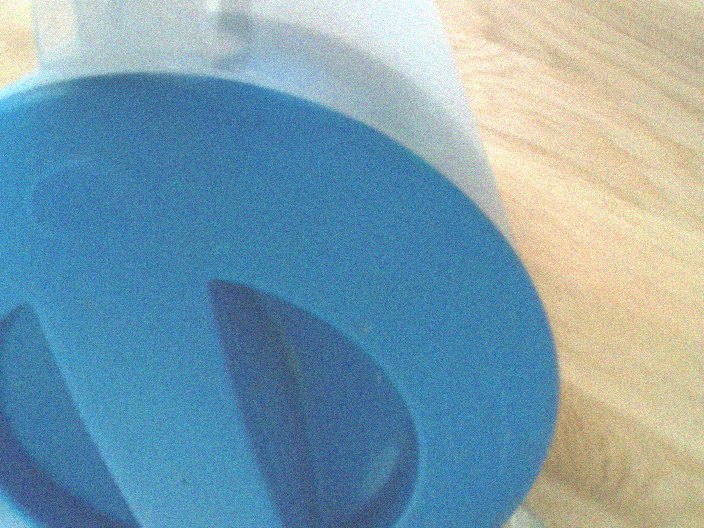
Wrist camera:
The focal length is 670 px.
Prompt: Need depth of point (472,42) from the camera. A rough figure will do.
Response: 388 millimeters

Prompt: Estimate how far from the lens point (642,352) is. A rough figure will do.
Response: 372 millimeters

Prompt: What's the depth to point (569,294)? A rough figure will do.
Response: 380 millimeters

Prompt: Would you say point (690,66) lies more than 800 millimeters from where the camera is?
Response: no

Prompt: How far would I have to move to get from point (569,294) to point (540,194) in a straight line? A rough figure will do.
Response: 59 millimeters

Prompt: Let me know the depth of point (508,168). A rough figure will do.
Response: 386 millimeters

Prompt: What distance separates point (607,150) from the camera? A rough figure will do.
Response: 374 millimeters

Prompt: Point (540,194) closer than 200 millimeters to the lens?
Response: no

